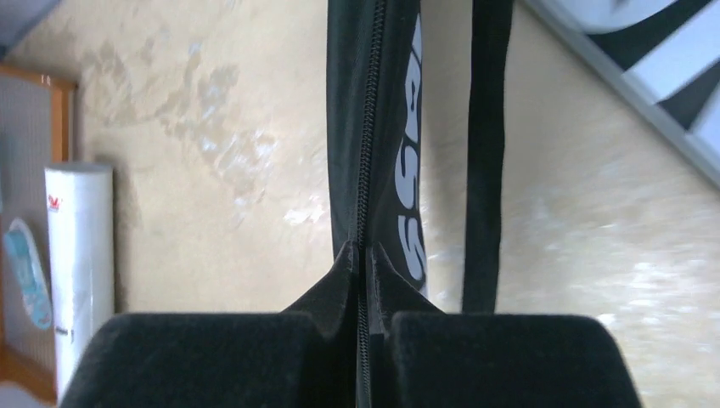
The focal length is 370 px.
From the camera's point of view, is the point at (x=445, y=316) or the point at (x=340, y=263) farther away?
A: the point at (x=445, y=316)
B: the point at (x=340, y=263)
-> B
The point at (x=265, y=368) is how far from the camera?
A: 32 millimetres
B: 21 millimetres
-> A
Give the depth of the point at (x=387, y=317) relative to the camera.
A: 74 millimetres
B: 47 millimetres
C: 30 millimetres
-> A
Find the distance between the point at (x=9, y=223) and the camera.
A: 1060 millimetres
B: 550 millimetres
-> B
